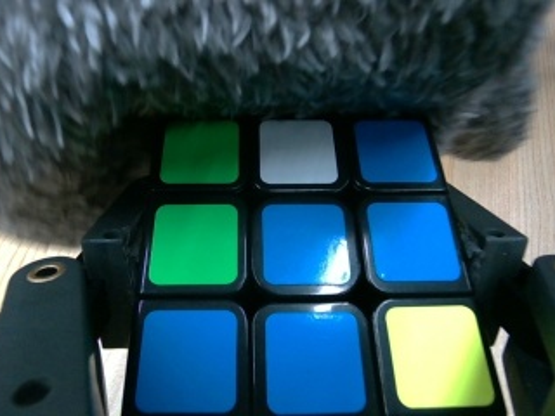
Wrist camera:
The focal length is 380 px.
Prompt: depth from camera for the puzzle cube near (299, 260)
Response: 0.076m

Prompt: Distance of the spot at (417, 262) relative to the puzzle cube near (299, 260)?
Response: 0.023m

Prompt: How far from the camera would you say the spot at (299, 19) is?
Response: 0.075m

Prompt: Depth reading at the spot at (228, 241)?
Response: 0.077m

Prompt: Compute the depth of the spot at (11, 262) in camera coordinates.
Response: 0.192m

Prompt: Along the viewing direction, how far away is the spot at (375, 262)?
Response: 0.075m

